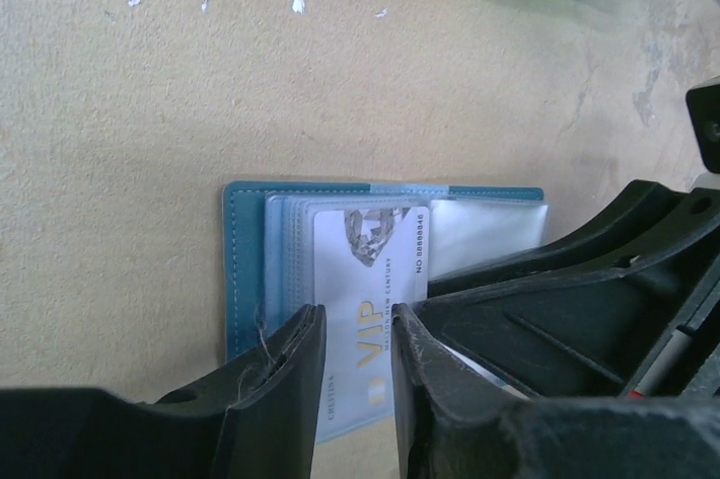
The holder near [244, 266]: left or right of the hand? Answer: Confirmed: left.
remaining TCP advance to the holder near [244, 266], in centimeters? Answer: The holder near [244, 266] is 1.5 cm ahead.
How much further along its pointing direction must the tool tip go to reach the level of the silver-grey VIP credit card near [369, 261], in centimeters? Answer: I'd say 2.5 cm.
